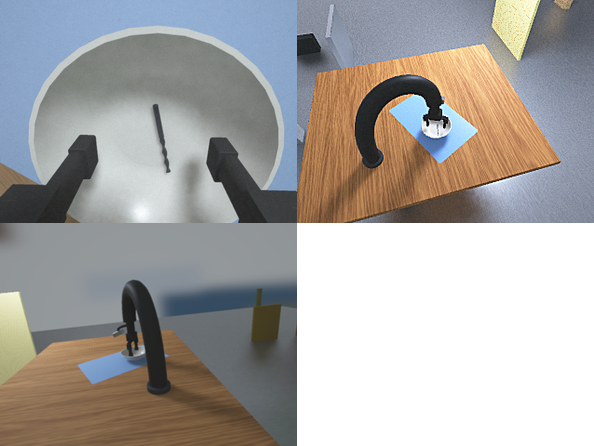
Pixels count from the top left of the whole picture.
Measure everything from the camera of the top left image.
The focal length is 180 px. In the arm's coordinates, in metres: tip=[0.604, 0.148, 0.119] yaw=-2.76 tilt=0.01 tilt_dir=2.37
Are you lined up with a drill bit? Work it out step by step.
Drill bit: at (161, 134)
Going straight down, the gripper lands at: (152, 131)
Offset right in the picture ≈ 0.007 m
Offset up in the picture ≈ -0.001 m
Picture right, in the arm's axes = (cos(yaw), sin(yaw)) = (cos(-2.76), sin(-2.76)) = (-0.928, -0.372)
Picture up, in the arm's axes = (-sin(yaw), cos(yaw)) = (0.372, -0.928)
Move = offset right × picture right + offset up × picture up = 0.007 × (-0.928, -0.372) + (-0.001) × (0.372, -0.928) = (-0.007, -0.002) m
New position = tip + move = (0.604, 0.148) + (-0.007, -0.002) = (0.597, 0.146) m
Distance to move = √((-0.007)² + (-0.002)²) = 0.007 m
Lined up (within 0.02 m)? 0.007 < 0.02, so yes
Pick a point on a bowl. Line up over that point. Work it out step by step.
Bowl: at (126, 130)
Going straight down, the gripper lands at: (152, 131)
Offset right in the picture ≈ -0.019 m
Offset up in the picture ≈ 0.000 m
Picture right, in the arm's axes = (cos(yaw), sin(yaw)) = (cos(-2.76), sin(-2.76)) = (-0.928, -0.372)
Picture up, in the arm's axes = (-sin(yaw), cos(yaw)) = (0.372, -0.928)
Move = offset right × picture right + offset up × picture up = -0.019 × (-0.928, -0.372) + 0.000 × (0.372, -0.928) = (0.018, 0.007) m
New position = tip + move = (0.604, 0.148) + (0.018, 0.007) = (0.622, 0.155) m
Distance to move = √(0.018² + 0.007²) = 0.019 m
Already lined up (within 0.02 m)? 0.019 < 0.02, so yes
